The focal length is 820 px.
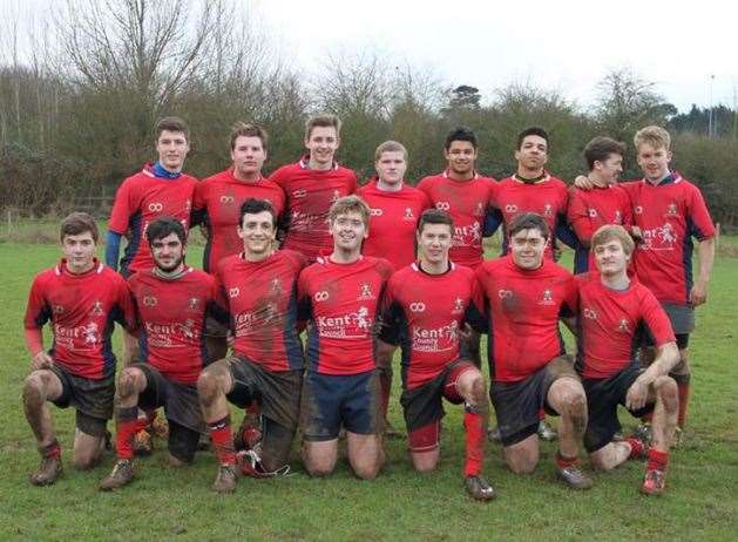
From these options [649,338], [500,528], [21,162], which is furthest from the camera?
[21,162]

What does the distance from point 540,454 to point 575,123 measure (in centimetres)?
2844

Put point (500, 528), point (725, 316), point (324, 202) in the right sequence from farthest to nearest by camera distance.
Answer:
point (725, 316) > point (324, 202) > point (500, 528)

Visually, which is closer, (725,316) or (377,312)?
(377,312)

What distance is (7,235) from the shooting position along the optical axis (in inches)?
882

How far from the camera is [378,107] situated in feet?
106

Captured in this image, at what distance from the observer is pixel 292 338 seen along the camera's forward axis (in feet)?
17.3

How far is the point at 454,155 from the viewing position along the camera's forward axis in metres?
5.95

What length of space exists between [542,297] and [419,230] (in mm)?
895

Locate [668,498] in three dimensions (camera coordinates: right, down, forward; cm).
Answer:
(171, 130, 467)

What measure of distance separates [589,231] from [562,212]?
0.24 meters

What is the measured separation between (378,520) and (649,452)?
1.99 m

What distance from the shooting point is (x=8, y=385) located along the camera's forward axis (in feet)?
23.9

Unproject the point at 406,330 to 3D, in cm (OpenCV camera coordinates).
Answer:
(24, 38, 528)

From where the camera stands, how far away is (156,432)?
5863 millimetres

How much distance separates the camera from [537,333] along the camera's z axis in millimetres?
5188

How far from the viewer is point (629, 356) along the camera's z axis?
204 inches

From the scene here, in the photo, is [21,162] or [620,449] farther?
[21,162]

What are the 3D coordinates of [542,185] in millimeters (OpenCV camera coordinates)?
(1267, -621, 5949)

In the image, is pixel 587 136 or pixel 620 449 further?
pixel 587 136

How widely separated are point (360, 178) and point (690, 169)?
14333mm

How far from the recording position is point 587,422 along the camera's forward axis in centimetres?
495

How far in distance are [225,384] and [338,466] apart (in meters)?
0.97
